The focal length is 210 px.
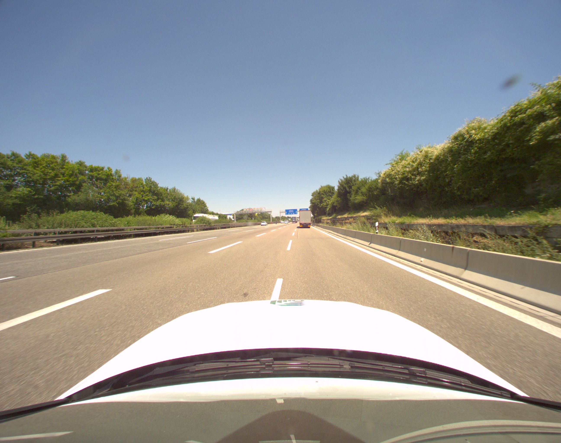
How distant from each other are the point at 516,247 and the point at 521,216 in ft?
6.82

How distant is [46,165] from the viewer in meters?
34.5

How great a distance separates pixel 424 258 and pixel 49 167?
173 ft

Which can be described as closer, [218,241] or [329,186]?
[218,241]

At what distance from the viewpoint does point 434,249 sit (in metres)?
6.75

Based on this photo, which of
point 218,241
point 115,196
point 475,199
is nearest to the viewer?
point 475,199

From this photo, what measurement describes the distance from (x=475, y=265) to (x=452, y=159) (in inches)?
253

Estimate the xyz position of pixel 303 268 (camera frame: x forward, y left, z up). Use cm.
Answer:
(697, -62, -158)

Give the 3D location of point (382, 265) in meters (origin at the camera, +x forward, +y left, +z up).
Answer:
(7.38, -3.44, -1.55)

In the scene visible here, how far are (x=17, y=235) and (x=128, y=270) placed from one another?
39.5 ft

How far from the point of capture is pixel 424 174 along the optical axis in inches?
471

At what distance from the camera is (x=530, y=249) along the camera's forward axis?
16.0ft

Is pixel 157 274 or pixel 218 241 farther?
pixel 218 241

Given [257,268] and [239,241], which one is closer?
[257,268]

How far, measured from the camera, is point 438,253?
6581 millimetres

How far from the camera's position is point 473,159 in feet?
27.4

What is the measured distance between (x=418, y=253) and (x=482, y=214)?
2899 millimetres

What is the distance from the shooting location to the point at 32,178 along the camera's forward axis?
1246 inches

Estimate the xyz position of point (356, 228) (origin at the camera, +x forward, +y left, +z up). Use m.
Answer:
(17.55, -6.04, -0.66)

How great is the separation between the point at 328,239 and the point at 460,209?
31.6 ft

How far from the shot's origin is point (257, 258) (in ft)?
29.4

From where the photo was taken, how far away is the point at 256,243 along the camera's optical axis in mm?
15474

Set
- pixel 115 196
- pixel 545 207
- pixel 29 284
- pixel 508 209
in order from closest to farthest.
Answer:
pixel 29 284, pixel 545 207, pixel 508 209, pixel 115 196
